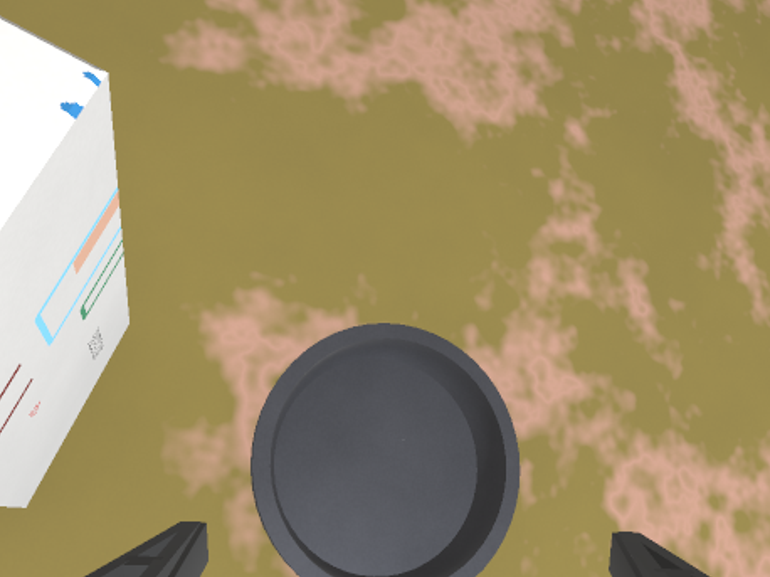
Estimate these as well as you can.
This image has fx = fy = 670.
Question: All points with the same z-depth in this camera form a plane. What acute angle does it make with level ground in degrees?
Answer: 26°

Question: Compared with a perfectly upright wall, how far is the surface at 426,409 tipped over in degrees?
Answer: 90°

